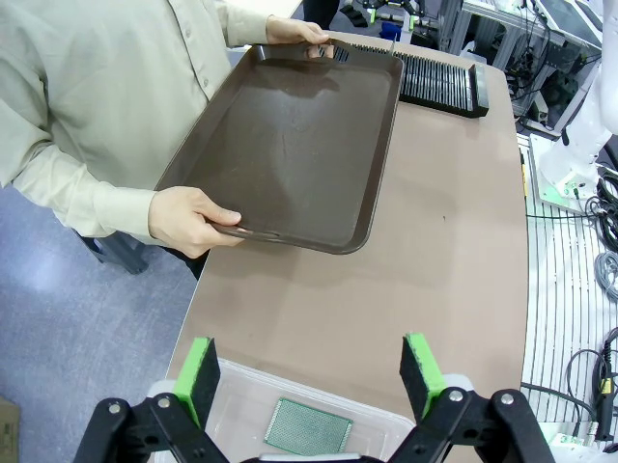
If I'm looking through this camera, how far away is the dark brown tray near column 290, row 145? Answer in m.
0.511 m

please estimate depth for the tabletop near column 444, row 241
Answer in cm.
61.4 cm

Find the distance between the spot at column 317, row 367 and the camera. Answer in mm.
525 mm

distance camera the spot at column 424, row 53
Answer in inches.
33.3 in

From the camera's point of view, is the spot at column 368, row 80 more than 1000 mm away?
No

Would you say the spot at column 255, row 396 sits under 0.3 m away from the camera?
No

